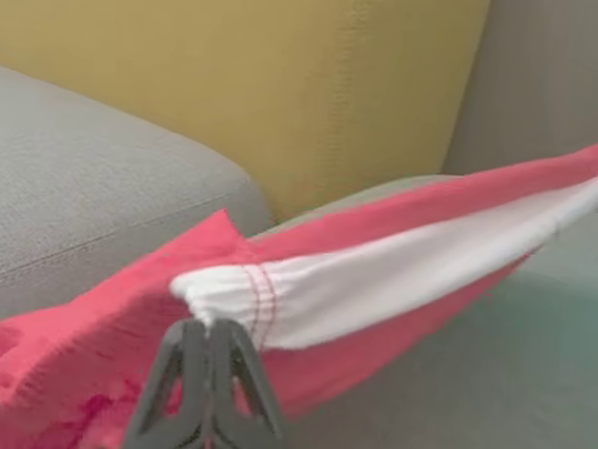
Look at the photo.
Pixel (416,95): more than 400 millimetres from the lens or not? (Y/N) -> Y
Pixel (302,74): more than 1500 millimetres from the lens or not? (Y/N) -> N
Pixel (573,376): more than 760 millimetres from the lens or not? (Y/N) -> N
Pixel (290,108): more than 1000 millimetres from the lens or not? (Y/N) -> N
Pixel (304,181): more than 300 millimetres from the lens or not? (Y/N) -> Y
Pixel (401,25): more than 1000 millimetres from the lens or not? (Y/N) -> N
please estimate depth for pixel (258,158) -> Somewhere near 707 millimetres.
